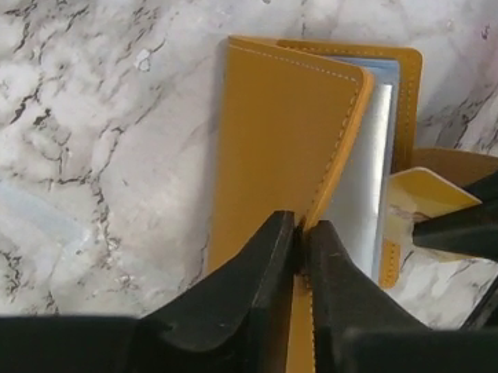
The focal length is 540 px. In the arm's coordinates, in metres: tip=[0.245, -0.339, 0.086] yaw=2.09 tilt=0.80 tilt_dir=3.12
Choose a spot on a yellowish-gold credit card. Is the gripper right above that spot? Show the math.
Yellowish-gold credit card: pixel (420, 194)
Spot straight below the gripper: (258, 206)
Gap right in the picture ≈ 0.050 m
Gap up in the picture ≈ 0.003 m
Picture right, in the arm's axes = (cos(yaw), sin(yaw)) = (cos(2.09), sin(2.09)) = (-0.496, 0.868)
Picture up, in the arm's axes = (-sin(yaw), cos(yaw)) = (-0.868, -0.496)
Move = gap right * picture right + gap up * picture up = 0.050 * (-0.496, 0.868) + 0.003 * (-0.868, -0.496) = (-0.027, 0.042) m
New position = tip + move = (0.245, -0.339) + (-0.027, 0.042) = (0.218, -0.297) m
Length of the move = sqrt((-0.027)^2 + 0.042^2) = 0.050 m
Lined up (within 0.02 m)? 0.050 >= 0.02, so no
